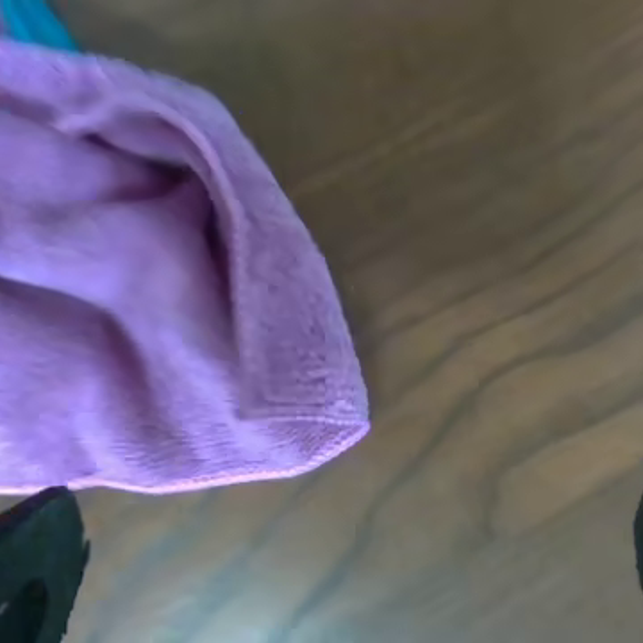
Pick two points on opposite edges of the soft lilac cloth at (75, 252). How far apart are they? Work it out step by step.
True size ≈ 13.3 cm
Opposite edges: (75, 54), (75, 486)
Size in pixels = 486 - 54 = 432 px
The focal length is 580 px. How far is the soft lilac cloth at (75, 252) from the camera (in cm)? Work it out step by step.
Depth = focal length × true size / size in pixels = 580 × 13.3 / 432 = 17.9 cm
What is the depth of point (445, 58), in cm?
19.4
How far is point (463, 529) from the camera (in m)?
0.181
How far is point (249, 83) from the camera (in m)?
0.196
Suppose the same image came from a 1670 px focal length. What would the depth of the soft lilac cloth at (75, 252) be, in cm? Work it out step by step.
Depth = focal length × true size / size in pixels = 1670 × 13.3 / 432 = 51.4 cm
